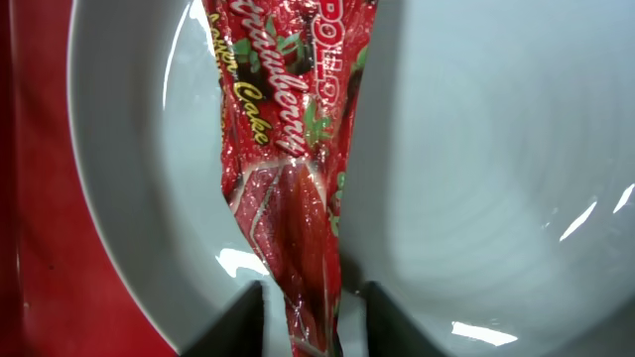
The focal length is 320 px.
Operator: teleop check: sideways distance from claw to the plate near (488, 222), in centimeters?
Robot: right by 4.9
